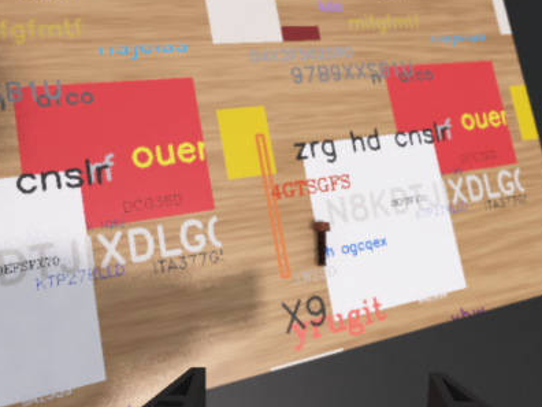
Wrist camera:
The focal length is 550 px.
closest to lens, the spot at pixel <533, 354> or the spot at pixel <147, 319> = spot at pixel <147, 319>
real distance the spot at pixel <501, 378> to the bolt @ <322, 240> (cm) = 15
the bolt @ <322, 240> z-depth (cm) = 31
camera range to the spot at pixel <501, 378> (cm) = 35
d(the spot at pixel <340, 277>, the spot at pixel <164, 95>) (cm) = 14
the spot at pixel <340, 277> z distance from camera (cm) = 32
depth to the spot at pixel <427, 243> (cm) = 34
